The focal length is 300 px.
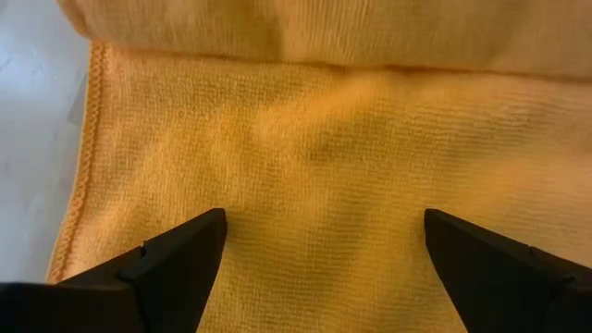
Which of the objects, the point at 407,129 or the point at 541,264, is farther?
the point at 407,129

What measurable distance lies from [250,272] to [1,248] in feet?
0.329

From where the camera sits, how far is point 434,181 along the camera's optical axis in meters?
0.108

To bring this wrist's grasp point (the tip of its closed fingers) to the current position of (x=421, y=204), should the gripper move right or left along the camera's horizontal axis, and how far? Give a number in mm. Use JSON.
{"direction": "right", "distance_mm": 34}

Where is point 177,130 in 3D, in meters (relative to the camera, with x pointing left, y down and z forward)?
(0.044, -0.014, 0.108)

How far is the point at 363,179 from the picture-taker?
11.0 cm

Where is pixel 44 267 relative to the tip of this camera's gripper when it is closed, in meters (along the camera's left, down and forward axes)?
(0.110, 0.019, 0.007)

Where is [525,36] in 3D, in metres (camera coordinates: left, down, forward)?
(-0.074, -0.043, 0.097)

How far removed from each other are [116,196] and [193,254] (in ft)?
0.153

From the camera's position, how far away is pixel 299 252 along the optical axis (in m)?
0.108

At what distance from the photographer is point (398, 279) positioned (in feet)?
0.343

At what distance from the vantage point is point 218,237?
0.325 feet

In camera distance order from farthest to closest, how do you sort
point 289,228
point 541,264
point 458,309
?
point 289,228 > point 458,309 > point 541,264

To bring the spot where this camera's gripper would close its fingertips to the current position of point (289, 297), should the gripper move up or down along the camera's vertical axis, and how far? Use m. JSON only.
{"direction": "down", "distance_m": 0.027}

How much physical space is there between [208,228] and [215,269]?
0.016m

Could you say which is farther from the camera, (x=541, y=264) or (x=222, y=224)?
(x=222, y=224)

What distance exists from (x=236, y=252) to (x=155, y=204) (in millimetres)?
33

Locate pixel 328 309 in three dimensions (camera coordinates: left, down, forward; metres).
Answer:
(-0.011, 0.051, 0.108)

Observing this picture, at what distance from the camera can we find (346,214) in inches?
4.25

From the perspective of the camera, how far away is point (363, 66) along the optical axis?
4.23 inches

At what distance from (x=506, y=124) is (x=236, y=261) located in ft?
0.356

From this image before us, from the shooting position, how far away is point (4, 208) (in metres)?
0.119

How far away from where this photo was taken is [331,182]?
4.30 inches

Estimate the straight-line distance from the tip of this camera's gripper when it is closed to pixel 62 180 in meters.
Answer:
0.106

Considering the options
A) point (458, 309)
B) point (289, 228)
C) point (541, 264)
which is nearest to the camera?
point (541, 264)

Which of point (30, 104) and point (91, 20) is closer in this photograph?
point (91, 20)
